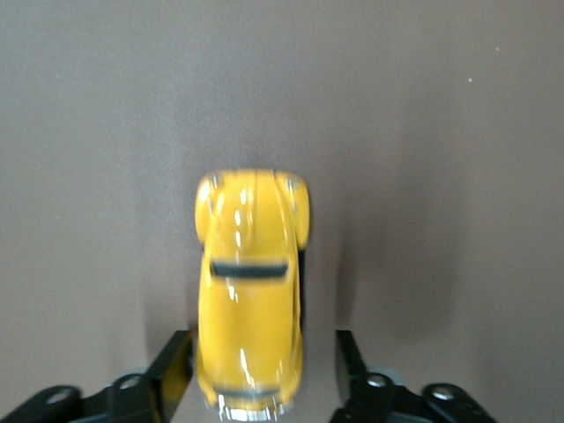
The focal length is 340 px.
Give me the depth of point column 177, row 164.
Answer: 15.4 cm.
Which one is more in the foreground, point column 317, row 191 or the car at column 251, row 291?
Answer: The car at column 251, row 291.
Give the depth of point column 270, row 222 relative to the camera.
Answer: 13.3 cm.
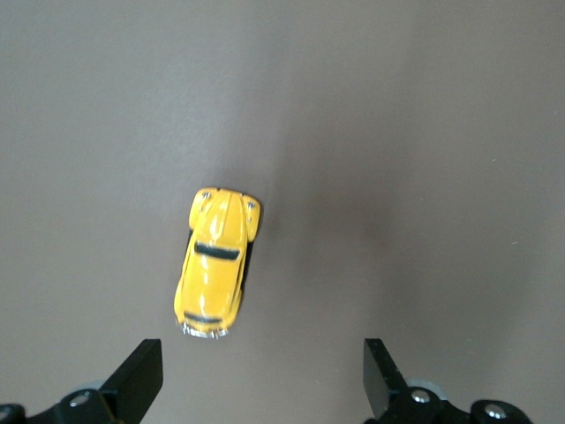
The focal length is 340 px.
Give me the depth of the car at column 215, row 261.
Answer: 23.2 cm.
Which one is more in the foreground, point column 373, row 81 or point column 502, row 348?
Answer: Point column 373, row 81.
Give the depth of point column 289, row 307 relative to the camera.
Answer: 27.6 cm.
